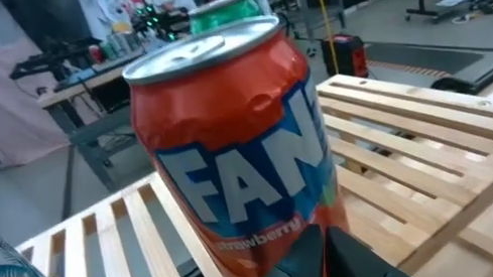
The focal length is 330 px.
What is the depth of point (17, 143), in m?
3.725
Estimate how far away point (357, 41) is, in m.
2.832
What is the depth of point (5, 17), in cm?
330.2
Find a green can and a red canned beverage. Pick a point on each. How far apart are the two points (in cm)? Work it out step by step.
Green can: pixel (208, 17), depth: about 25.1 cm
Red canned beverage: pixel (228, 120), depth: about 9.7 cm
Difference in the image plane: about 11.9 cm
Depth difference = 25.1 - 9.7 = 15.4 cm
Total distance = sqrt(difference in the image plane^2 + depth difference^2) = sqrt(11.9^2 + 15.4^2) = 19.5 cm
